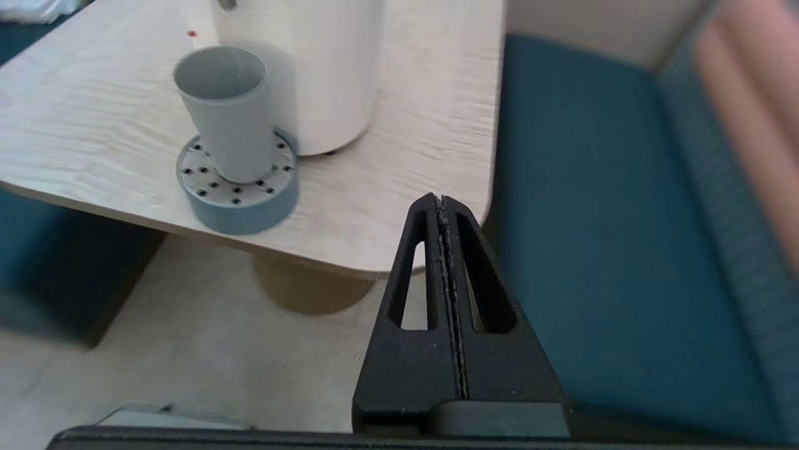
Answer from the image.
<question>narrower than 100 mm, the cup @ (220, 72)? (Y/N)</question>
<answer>Y</answer>
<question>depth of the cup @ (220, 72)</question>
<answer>approximately 37.1 cm</answer>
